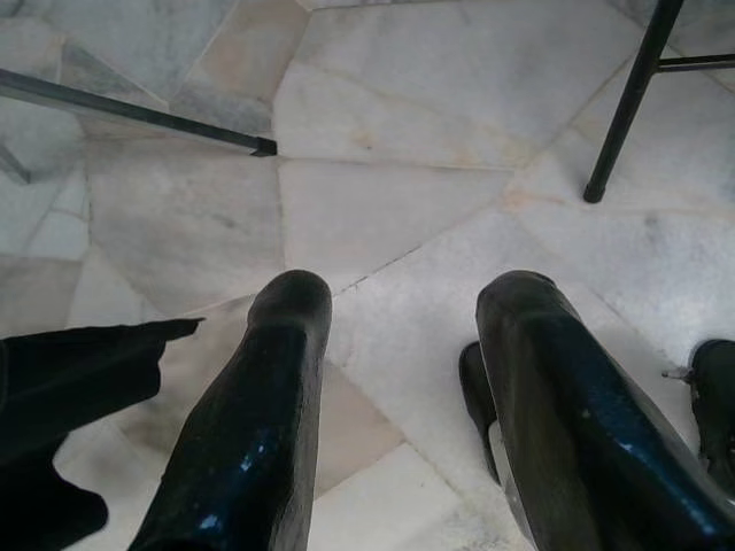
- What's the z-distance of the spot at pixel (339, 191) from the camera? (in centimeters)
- around 64.8 centimeters
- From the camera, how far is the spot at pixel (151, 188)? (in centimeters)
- around 69.2 centimeters
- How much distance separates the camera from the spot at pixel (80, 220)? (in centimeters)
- around 70.8 centimeters
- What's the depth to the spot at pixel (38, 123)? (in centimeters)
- around 73.1 centimeters
